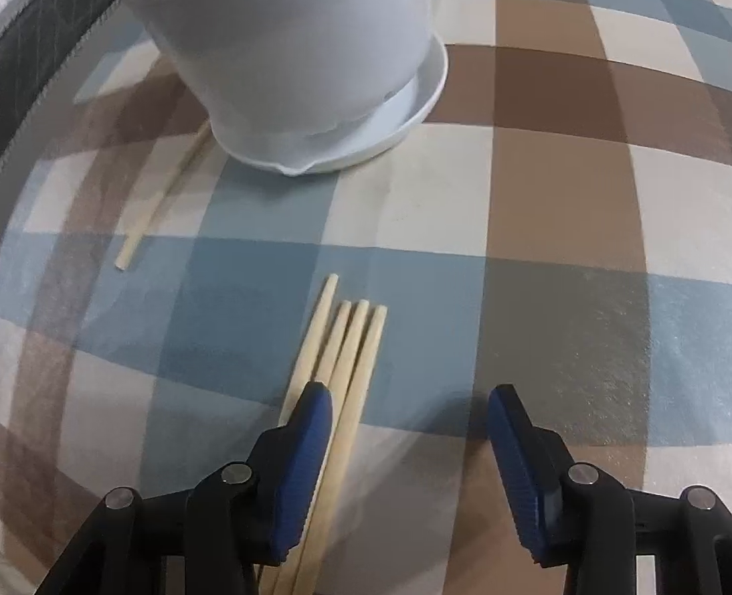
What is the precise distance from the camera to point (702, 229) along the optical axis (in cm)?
12.7

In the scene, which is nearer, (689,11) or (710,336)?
(710,336)

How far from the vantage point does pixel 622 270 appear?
131 millimetres

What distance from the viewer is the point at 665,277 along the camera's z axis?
12.5 centimetres

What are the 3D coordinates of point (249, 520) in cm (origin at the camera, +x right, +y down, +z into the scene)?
(-2.4, 4.3, 7.0)

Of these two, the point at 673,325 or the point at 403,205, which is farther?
the point at 403,205

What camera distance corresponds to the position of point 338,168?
0.165 metres

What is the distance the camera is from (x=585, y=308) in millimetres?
130

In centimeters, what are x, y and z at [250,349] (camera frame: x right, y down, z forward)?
(-4.4, 2.0, 15.2)

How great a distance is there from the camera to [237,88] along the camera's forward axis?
0.123 m

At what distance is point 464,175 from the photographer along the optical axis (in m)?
0.158

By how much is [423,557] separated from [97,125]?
0.334 m

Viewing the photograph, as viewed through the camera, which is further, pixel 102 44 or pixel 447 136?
pixel 102 44

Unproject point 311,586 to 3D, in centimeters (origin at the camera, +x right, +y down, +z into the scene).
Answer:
(-2.2, 10.0, 11.7)

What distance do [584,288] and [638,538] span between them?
0.312 ft

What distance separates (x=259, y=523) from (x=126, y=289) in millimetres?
153

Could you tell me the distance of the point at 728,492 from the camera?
0.302ft

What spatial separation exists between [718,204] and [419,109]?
0.462 ft

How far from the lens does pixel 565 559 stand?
5.8cm

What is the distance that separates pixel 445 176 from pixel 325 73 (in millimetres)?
65

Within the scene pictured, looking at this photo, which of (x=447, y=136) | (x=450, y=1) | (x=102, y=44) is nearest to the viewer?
(x=447, y=136)

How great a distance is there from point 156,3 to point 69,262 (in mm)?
171

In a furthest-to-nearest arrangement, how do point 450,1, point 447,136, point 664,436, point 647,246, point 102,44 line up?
point 102,44, point 450,1, point 447,136, point 647,246, point 664,436
